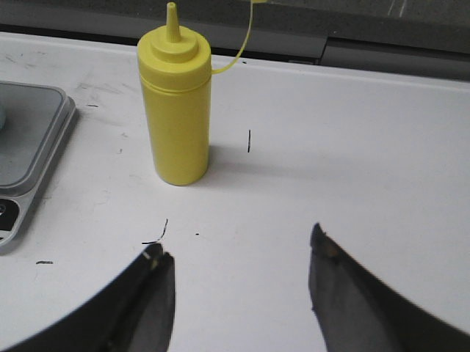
What lateral offset separates the bottle located at (175,67) from the gripper's fingertips?
Answer: Measured sideways from the fingers, the position of the bottle located at (175,67) is 5.0cm to the left.
How long is a straight line from the fingertips to the scale located at (41,113)?
Answer: Distance from the fingertips to the scale located at (41,113): 37.8cm.
The bottle located at (175,67) — depth?
Answer: The range from the camera to the bottle located at (175,67) is 28.5cm.
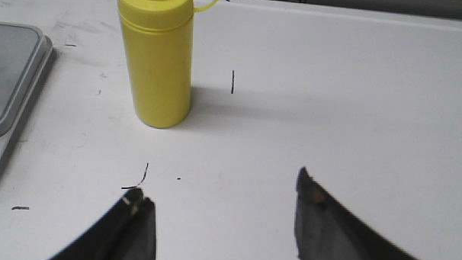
What lateral offset separates the scale located at (12,52) from the gripper's fingertips?
Answer: Measured sideways from the fingers, the position of the scale located at (12,52) is 22.5cm to the left.
The scale located at (12,52) — depth?
Answer: The range from the camera to the scale located at (12,52) is 41.0cm.
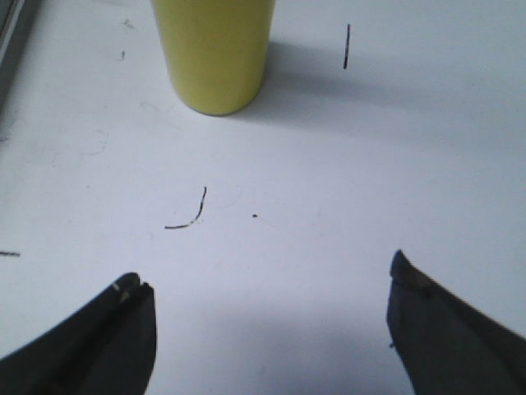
What lateral offset separates the cup located at (214,40) from the gripper's fingertips?
Answer: Measured sideways from the fingers, the position of the cup located at (214,40) is 2.5cm to the left.
The cup located at (214,40) — depth?
Answer: The range from the camera to the cup located at (214,40) is 18.7cm.
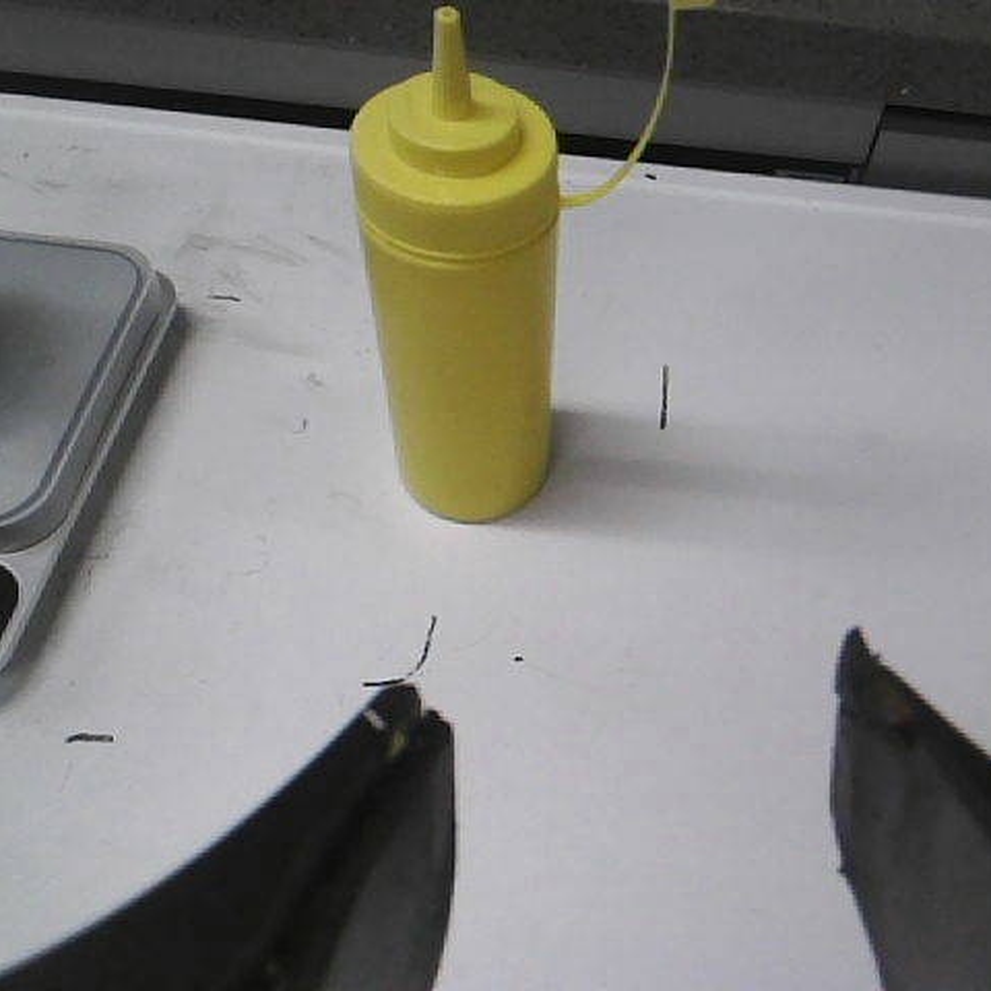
What lateral offset separates the bottle located at (455,155) from the gripper's fingertips?
Answer: Measured sideways from the fingers, the position of the bottle located at (455,155) is 5.0cm to the left.
The bottle located at (455,155) — depth?
Answer: The range from the camera to the bottle located at (455,155) is 28.3cm.
